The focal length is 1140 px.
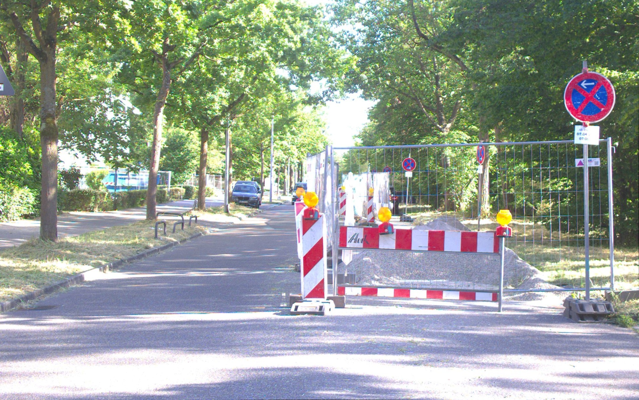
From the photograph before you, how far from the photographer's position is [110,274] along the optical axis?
20174 millimetres

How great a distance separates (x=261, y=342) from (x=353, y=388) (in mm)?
2730

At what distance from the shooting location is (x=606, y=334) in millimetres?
12201

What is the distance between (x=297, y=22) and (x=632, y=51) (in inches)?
725

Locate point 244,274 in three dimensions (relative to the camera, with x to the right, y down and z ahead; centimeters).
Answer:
(-128, 136, 1996)

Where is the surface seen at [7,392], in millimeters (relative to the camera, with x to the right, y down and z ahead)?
(-2342, 1471, 8615)

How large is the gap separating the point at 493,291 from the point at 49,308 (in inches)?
253

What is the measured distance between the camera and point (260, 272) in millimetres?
20061

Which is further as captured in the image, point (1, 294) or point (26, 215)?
point (26, 215)

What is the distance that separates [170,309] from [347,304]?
7.46 ft

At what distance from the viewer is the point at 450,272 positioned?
18.8 metres

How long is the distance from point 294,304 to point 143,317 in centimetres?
210

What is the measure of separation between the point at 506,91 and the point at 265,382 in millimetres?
22110

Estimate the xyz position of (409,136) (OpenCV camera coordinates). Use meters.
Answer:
(5.37, -3.43, 66.57)

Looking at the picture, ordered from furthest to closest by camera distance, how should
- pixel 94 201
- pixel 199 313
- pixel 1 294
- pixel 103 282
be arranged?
pixel 94 201 → pixel 103 282 → pixel 1 294 → pixel 199 313

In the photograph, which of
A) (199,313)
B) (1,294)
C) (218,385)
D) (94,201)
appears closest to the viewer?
(218,385)

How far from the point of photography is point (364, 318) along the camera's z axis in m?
13.4

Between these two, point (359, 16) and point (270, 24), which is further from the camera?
point (359, 16)

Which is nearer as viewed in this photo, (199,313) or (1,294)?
(199,313)

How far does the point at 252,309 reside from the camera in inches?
561

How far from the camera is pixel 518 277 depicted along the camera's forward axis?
17.8 metres

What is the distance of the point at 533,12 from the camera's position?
20776 millimetres

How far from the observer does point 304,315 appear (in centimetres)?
1329
